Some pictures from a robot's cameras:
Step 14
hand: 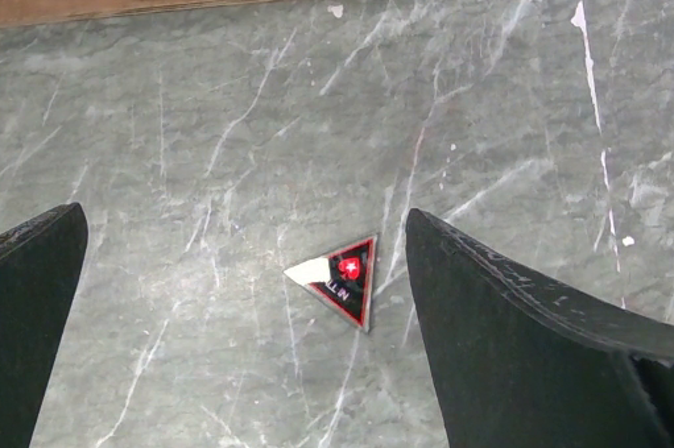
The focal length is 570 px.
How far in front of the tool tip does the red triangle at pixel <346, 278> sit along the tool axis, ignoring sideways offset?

About 97 mm.

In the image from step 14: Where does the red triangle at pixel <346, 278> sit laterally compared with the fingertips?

Just about 59 mm right.

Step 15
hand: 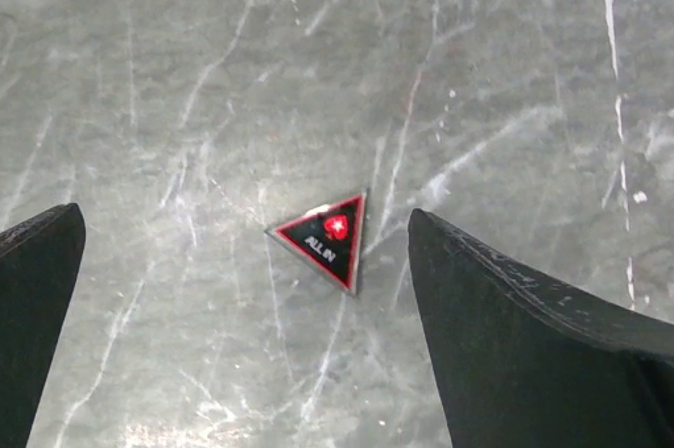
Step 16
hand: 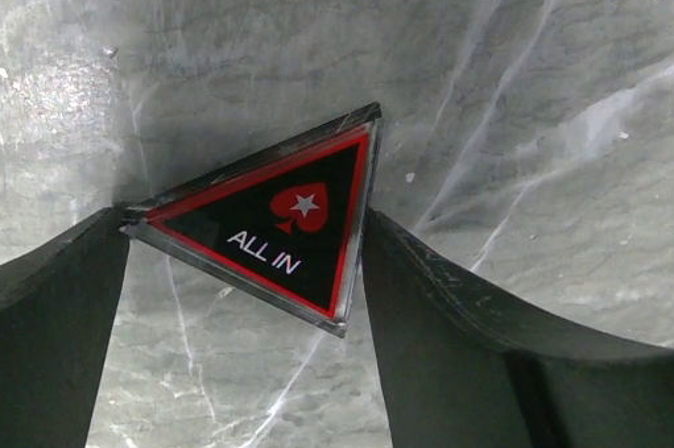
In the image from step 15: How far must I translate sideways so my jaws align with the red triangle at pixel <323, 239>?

41 mm right or so.

